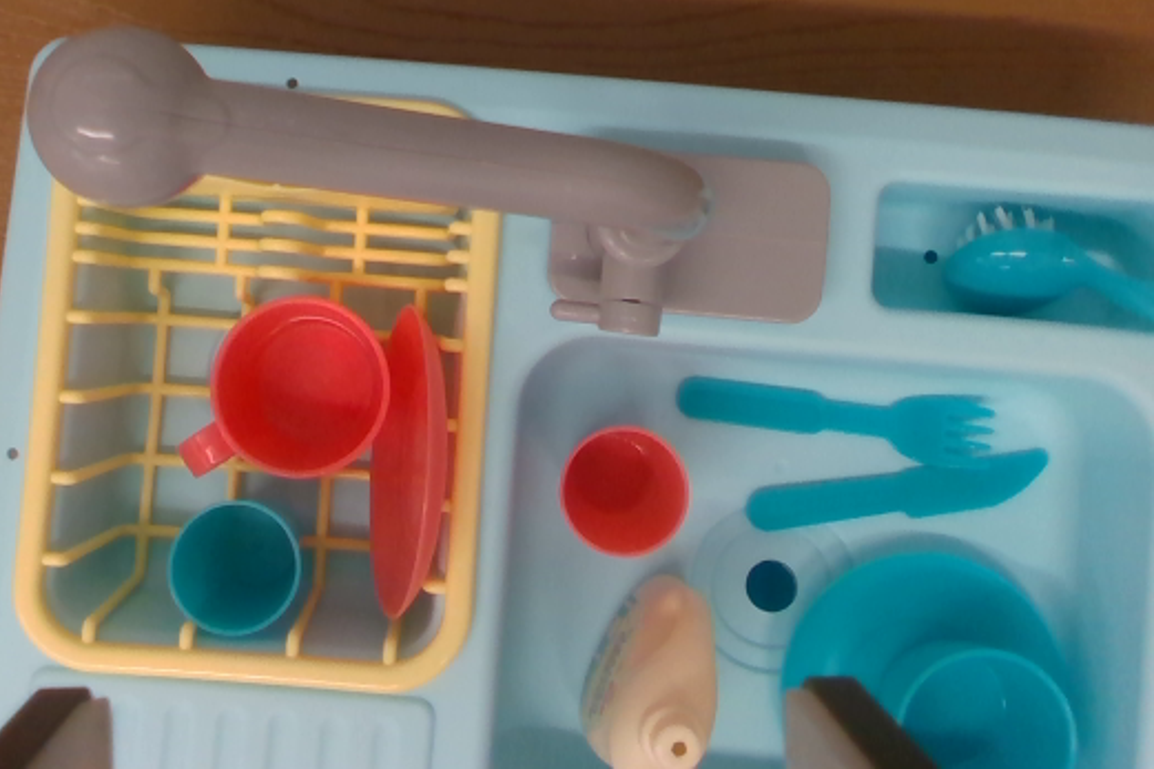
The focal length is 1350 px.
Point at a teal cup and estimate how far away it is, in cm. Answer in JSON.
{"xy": [235, 559], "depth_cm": 46.4}
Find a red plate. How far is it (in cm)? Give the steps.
Pixel: (413, 442)
Edges: (399, 615), (418, 310)
Span in the image = sqrt((418 - 399)^2 + (615 - 310)^2) = 306 px
Real span ≈ 9.1 cm
Depth = focal length * real span / span in the image = 1350 * 9.1 / 306 = 40.1 cm
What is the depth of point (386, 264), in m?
0.467
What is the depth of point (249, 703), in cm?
42.1
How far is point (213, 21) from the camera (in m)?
0.539
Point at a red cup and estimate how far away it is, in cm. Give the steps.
Pixel: (300, 391)
Edges: (283, 475), (287, 297)
Span in the image = sqrt((287 - 283)^2 + (475 - 297)^2) = 178 px
Real span ≈ 5.7 cm
Depth = focal length * real span / span in the image = 1350 * 5.7 / 178 = 43.2 cm
